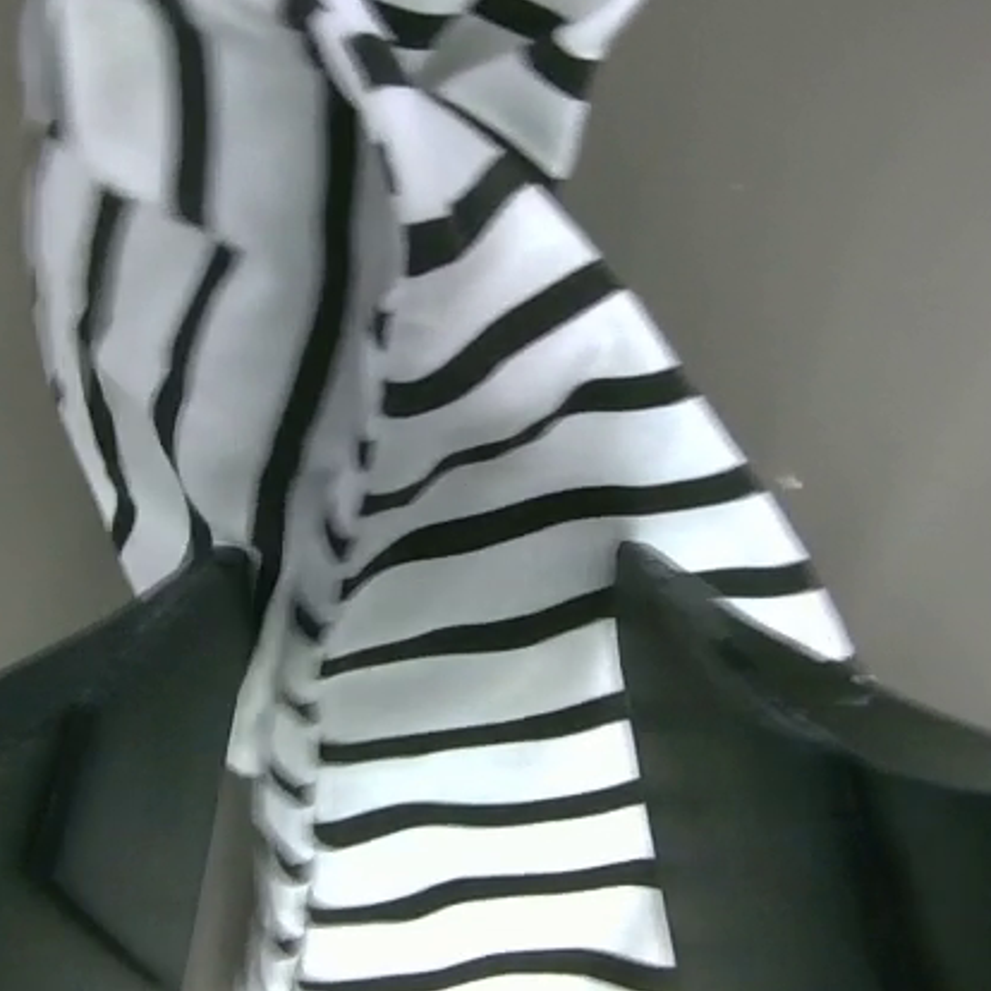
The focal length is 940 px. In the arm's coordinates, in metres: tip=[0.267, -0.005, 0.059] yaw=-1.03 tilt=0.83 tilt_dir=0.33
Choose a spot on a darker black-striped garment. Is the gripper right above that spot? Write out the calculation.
Darker black-striped garment: at (343, 350)
Going straight down, the gripper lands at: (427, 566)
Error right in the picture ≈ -0.014 m
Error up in the picture ≈ 0.034 m
Picture right, in the arm's axes = (cos(yaw), sin(yaw)) = (cos(-1.03), sin(-1.03)) = (0.515, -0.857)
Picture up, in the arm's axes = (-sin(yaw), cos(yaw)) = (0.857, 0.515)
Move = error right × picture right + error up × picture up = -0.014 × (0.515, -0.857) + 0.034 × (0.857, 0.515) = (0.022, 0.030) m
Target = tip + move = (0.267, -0.005) + (0.022, 0.030) = (0.289, 0.025) m
Distance to move = √(0.022² + 0.030²) = 0.037 m
Lined up (within 0.02 m)? 0.037 ≥ 0.02, so no
